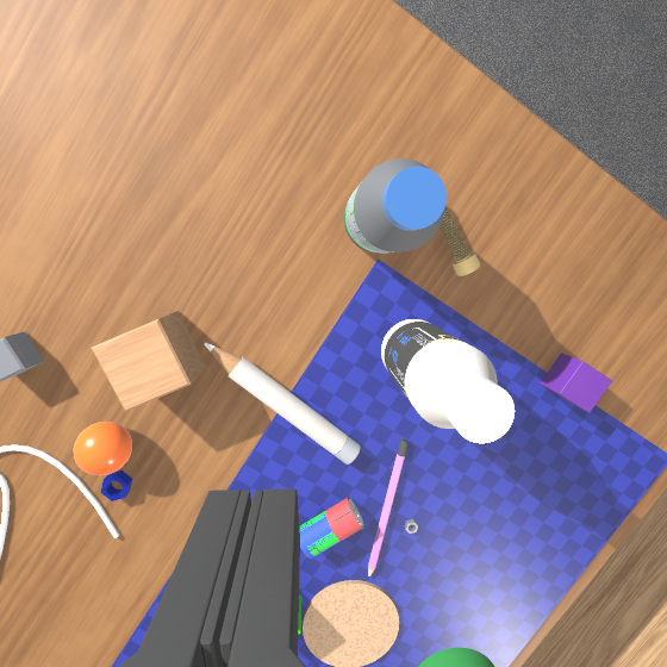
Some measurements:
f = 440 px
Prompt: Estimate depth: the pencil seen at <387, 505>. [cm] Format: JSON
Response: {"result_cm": 36.8}

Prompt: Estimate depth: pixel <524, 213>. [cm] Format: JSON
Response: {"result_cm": 34.3}

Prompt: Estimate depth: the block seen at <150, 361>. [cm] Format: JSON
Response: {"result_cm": 29.6}

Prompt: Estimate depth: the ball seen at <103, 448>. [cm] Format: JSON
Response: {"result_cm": 31.7}

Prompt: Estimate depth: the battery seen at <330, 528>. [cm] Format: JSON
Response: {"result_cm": 34.9}

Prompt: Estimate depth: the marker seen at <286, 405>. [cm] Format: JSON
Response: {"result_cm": 33.6}

